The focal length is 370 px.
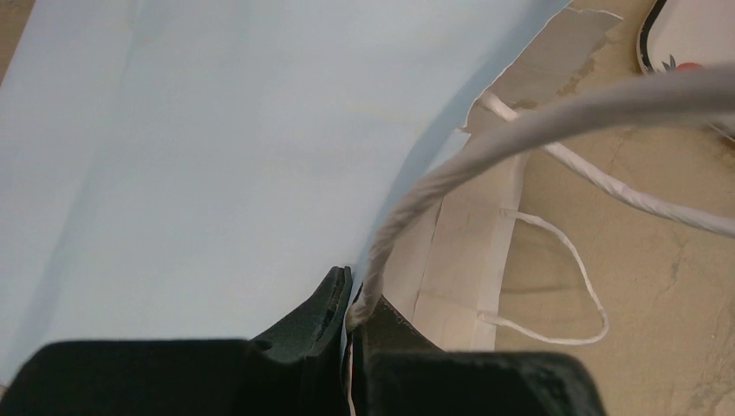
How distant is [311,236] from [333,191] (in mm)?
38

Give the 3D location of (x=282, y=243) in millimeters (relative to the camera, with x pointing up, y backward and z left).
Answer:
(-24, -285, 69)

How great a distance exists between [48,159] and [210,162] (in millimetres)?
122

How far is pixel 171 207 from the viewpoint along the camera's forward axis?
28.8cm

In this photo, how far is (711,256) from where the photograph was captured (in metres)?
0.32

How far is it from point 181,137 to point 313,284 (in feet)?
0.51

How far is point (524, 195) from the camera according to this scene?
0.31m

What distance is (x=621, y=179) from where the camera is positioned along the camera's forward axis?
1.030ft

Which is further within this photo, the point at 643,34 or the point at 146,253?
the point at 643,34

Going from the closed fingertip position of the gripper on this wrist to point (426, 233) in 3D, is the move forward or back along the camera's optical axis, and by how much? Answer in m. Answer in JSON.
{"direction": "forward", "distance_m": 0.139}

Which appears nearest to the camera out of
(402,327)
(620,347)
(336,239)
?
(402,327)

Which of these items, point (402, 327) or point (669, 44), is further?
point (669, 44)

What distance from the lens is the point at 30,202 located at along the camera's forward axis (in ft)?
0.91

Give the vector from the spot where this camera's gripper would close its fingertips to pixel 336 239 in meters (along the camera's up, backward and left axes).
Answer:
(0.003, -0.131, 0.020)

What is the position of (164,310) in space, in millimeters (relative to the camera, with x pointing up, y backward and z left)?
(-75, -282, 159)

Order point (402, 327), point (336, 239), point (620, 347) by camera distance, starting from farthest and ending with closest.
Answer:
1. point (620, 347)
2. point (336, 239)
3. point (402, 327)

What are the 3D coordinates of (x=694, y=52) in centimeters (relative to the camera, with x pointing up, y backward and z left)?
(14.0, -32.5, -28.3)

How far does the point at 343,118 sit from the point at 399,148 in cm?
4.9

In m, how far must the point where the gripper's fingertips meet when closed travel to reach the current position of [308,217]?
0.14

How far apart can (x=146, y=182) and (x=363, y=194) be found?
0.17 metres

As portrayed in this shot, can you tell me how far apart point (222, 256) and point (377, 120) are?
159 mm

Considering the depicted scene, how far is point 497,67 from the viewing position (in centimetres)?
29.9

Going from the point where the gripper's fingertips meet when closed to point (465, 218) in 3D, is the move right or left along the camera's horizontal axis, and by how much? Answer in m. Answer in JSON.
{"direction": "right", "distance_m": 0.081}

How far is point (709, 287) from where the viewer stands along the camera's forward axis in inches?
12.29

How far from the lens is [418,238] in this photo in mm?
285

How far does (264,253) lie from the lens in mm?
285
